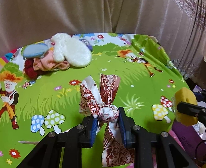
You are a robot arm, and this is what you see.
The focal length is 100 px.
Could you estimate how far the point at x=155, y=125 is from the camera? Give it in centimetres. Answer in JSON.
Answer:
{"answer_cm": 20.4}
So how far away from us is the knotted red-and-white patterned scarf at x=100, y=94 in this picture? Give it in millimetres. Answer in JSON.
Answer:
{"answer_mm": 123}
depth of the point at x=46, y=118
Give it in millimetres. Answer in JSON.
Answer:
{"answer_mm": 200}
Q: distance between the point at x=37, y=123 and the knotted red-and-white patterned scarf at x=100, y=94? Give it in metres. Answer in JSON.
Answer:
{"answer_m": 0.196}
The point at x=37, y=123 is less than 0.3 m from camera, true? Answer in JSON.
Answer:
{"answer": true}
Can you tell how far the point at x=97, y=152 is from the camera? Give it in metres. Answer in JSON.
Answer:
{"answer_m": 0.156}
